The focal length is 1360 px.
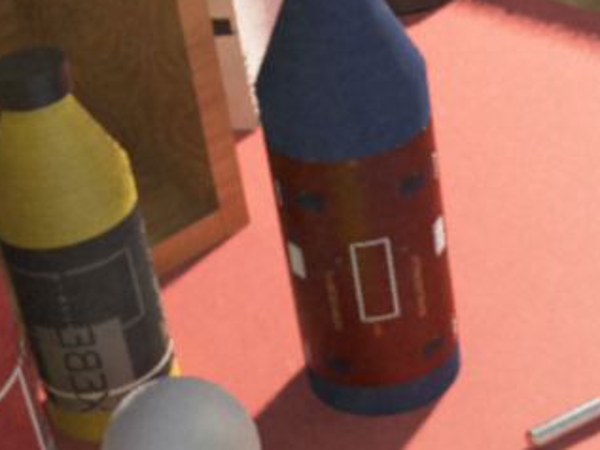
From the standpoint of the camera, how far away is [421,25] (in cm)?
88.0

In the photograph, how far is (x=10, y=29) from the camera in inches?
29.96

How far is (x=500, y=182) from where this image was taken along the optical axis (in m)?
0.695

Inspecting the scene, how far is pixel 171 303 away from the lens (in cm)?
64.6

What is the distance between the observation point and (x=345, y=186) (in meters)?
0.497
